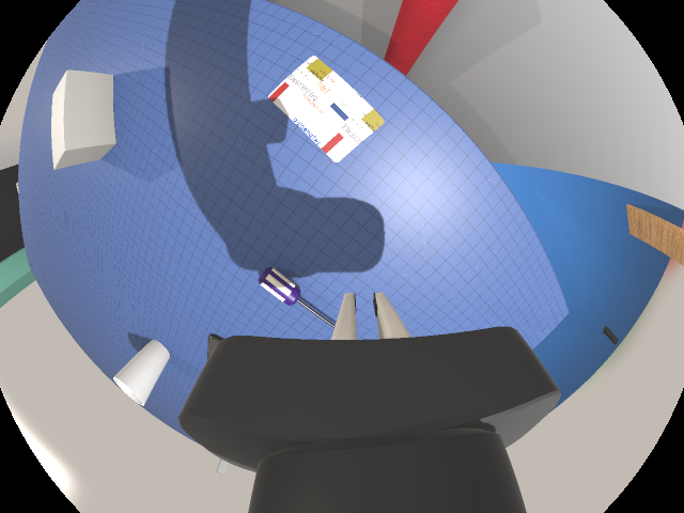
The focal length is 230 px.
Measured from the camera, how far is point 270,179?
18.1 cm

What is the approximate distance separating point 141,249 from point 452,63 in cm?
75.0

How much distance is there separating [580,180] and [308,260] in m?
1.449

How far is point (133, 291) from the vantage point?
248 mm

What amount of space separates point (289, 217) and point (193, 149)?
12.0 centimetres

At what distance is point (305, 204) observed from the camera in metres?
0.190

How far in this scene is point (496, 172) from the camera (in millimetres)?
166

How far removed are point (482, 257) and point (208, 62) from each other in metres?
0.333

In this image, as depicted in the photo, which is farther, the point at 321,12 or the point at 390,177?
the point at 321,12

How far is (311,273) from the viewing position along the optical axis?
21.6cm

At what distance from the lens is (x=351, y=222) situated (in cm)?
19.4

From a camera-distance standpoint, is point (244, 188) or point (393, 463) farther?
point (244, 188)

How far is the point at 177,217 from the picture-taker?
0.650 feet

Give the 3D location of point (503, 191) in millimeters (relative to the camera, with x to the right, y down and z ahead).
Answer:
(154, -61, 172)

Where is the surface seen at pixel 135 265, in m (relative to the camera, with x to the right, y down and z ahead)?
(-0.292, 0.013, 0.228)

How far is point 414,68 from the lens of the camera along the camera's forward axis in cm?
54.0
